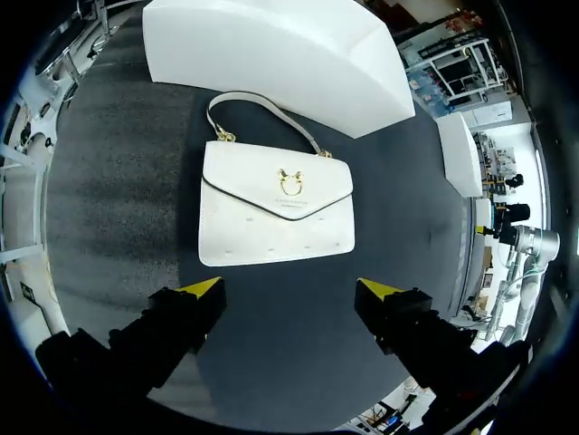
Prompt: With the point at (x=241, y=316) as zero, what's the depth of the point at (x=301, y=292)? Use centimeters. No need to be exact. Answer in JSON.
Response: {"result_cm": 4}

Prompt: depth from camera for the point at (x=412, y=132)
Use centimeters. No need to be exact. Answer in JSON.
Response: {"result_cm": 48}

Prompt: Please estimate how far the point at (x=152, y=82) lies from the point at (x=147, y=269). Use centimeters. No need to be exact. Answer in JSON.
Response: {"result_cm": 27}

